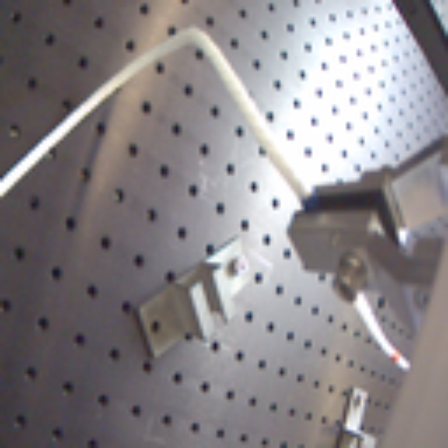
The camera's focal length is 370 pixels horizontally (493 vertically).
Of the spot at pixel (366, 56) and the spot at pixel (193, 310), the spot at pixel (193, 310) is higher.
